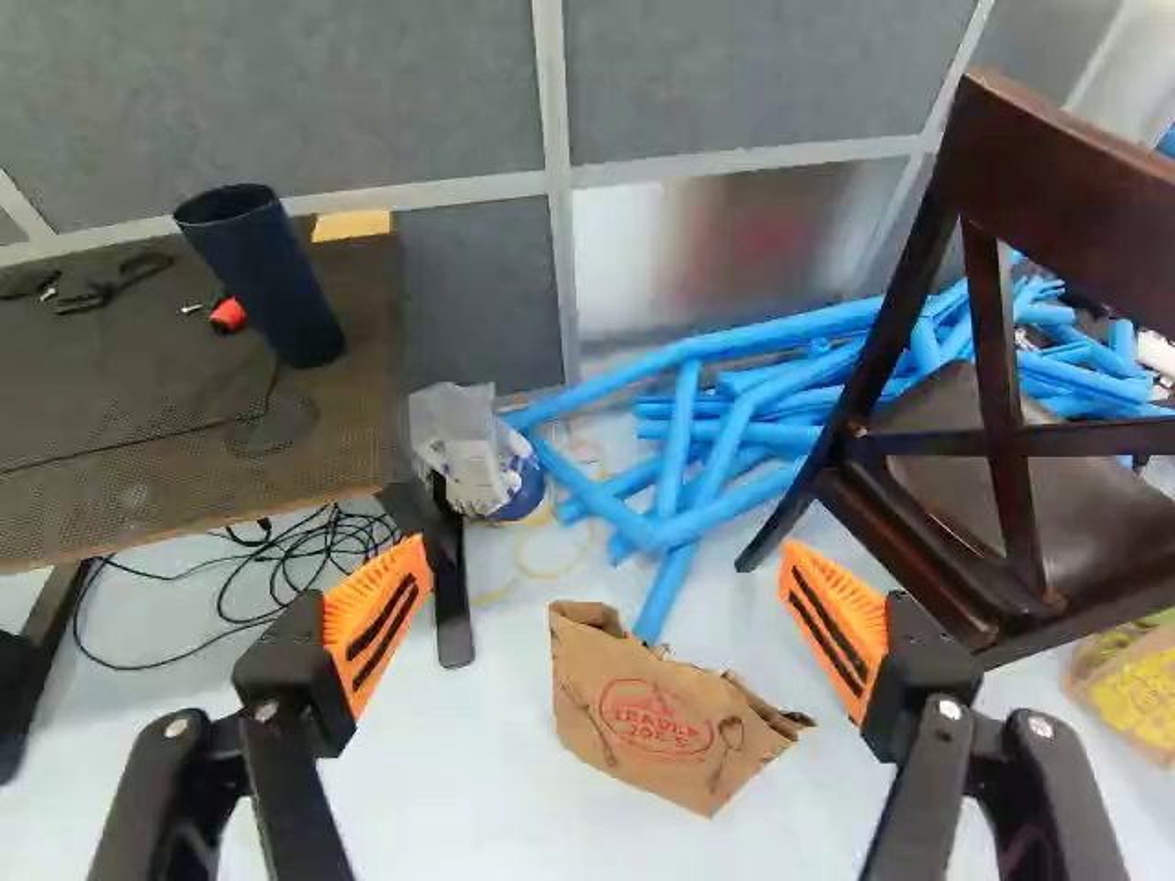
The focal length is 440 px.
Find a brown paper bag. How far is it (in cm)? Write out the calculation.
Pixel: (683, 733)
Opposite edges: (553, 659), (756, 772)
Size in pixels = √((756 − 553)² + (772 − 659)²) = 232 px
Actual size ≈ 32.2 cm
Distance from the camera = focal length × actual size ÷ size in pixels = 440 × 32.2 ÷ 232 = 61.1 cm
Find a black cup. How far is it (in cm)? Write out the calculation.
Pixel: (234, 224)
Opposite edges: (235, 296), (303, 251)
Size in pixels = √((303 − 235)² + (296 − 251)²) = 82 px
Actual size ≈ 7.5 cm
Distance from the camera = focal length × actual size ÷ size in pixels = 440 × 7.5 ÷ 82 = 40.2 cm
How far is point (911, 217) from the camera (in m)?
1.126
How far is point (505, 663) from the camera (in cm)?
88.9
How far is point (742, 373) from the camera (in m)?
1.185
